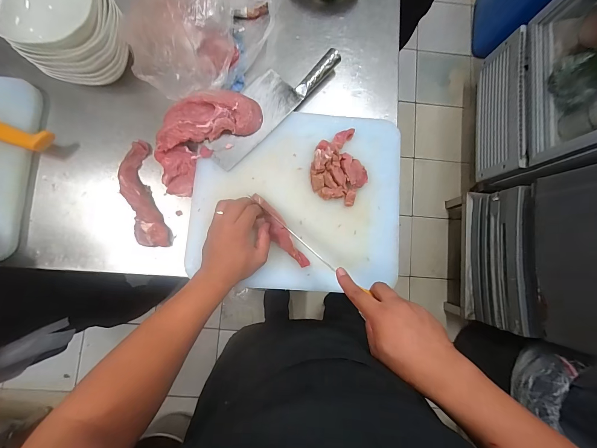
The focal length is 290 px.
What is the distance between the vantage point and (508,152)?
1156mm

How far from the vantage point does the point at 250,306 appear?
1.36 meters

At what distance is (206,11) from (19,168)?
442 millimetres

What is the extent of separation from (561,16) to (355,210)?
118.8cm

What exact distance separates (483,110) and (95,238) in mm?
1528

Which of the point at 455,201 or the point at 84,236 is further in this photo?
the point at 455,201

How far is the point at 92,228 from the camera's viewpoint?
54.9cm

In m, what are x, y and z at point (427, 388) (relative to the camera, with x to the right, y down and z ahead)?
(0.144, 0.183, 0.322)

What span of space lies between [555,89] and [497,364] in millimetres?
1070

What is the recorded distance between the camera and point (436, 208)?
1.47 metres

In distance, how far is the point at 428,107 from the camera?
4.881ft

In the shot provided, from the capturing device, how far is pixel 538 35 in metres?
1.09

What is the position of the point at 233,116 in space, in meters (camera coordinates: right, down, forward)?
(-0.118, -0.197, 0.531)

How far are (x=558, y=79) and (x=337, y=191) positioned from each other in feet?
3.53

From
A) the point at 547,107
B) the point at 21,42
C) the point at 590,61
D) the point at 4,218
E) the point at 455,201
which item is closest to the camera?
the point at 21,42

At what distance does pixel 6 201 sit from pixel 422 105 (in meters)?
1.62

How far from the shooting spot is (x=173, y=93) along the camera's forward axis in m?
0.53

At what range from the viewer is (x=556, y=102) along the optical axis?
41.03 inches

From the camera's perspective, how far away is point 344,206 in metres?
0.56

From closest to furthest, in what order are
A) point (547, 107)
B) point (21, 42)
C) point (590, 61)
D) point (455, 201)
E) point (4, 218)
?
point (21, 42)
point (4, 218)
point (590, 61)
point (547, 107)
point (455, 201)

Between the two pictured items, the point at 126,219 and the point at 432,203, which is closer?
the point at 126,219

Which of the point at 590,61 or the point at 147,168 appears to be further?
the point at 590,61

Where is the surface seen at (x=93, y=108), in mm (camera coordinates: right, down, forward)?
(-404, -228, 572)
